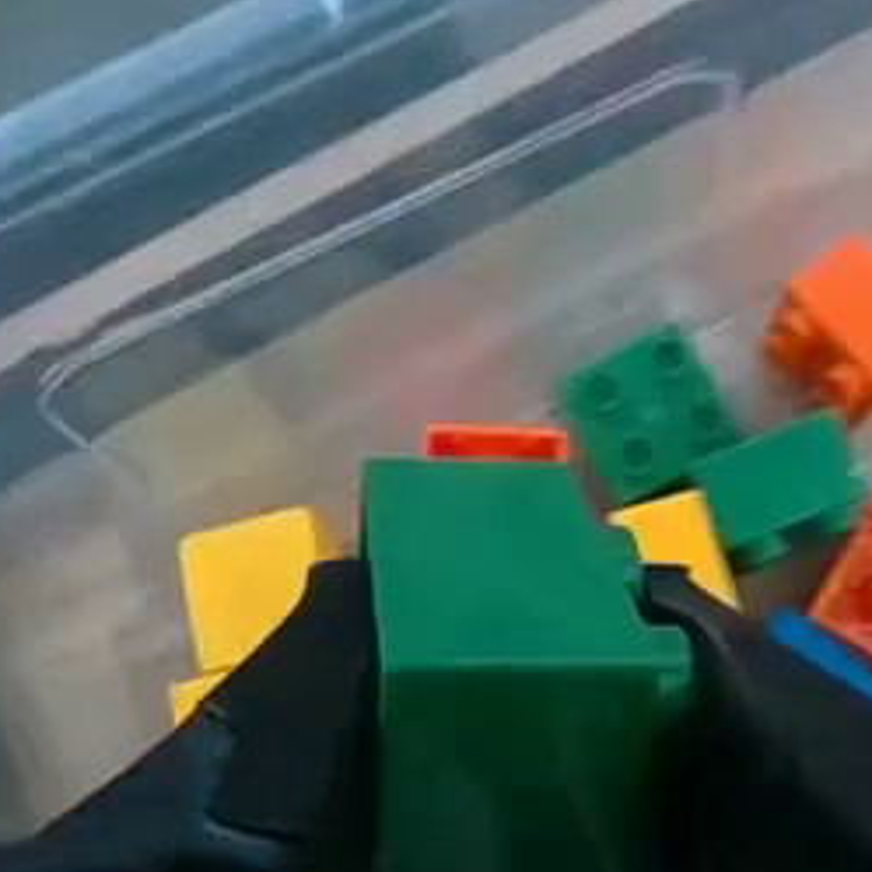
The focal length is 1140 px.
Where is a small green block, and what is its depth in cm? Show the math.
Pixel: (786, 488)
Opposite edges: (715, 520), (854, 462)
Apparent span = √((854 − 715)² + (520 − 462)²) = 151 px
True span ≈ 3.1 cm
Depth = focal length × true span ÷ apparent span = 1140 × 3.1 ÷ 151 = 23.4 cm
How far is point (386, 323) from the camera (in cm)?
29.1
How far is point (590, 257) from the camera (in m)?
0.287
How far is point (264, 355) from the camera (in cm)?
29.6
